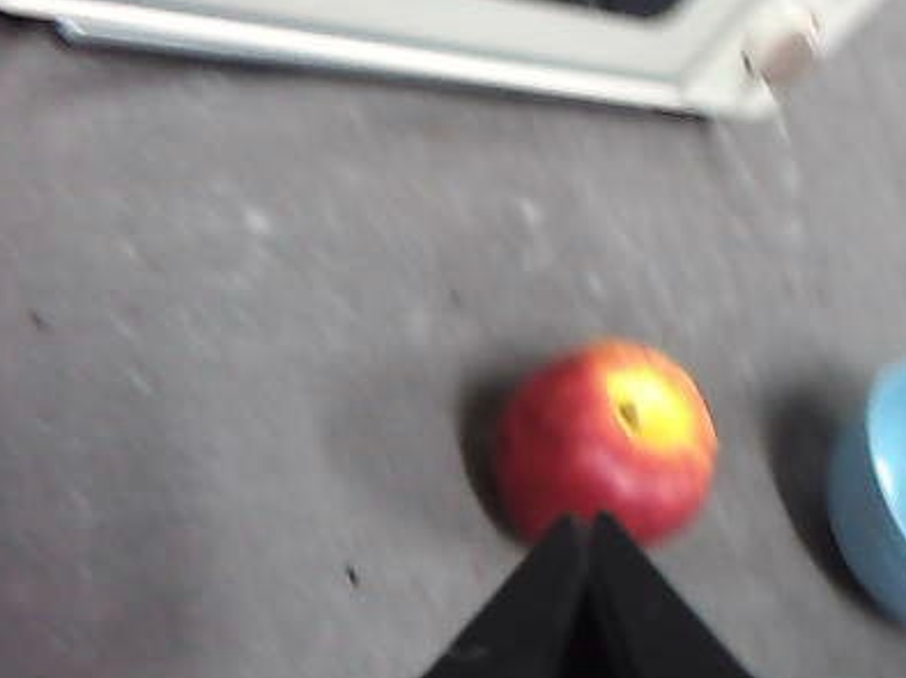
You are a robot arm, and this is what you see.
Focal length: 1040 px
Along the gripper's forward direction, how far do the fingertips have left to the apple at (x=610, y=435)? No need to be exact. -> Around 19cm to go.
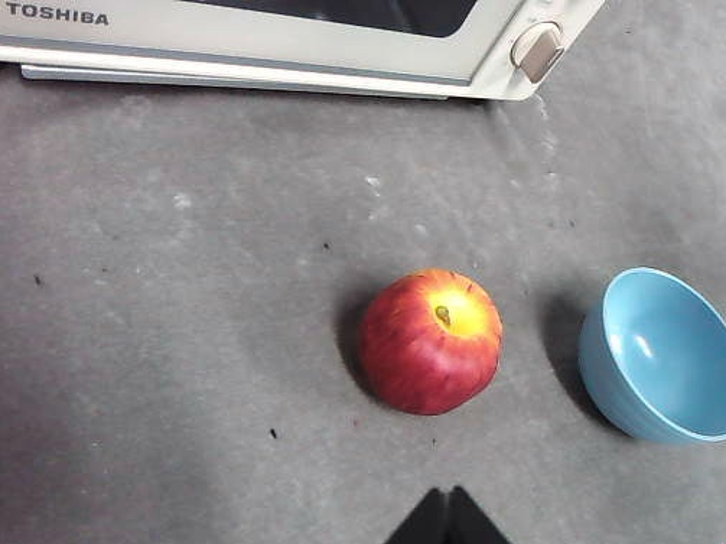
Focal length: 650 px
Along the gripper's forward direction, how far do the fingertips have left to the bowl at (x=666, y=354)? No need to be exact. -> Around 34cm to go.
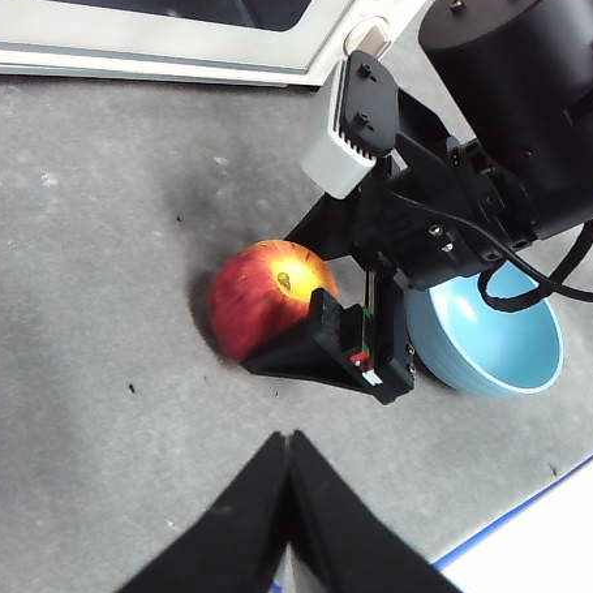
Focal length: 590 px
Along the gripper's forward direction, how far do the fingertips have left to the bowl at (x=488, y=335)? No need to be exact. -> Around 32cm to go.
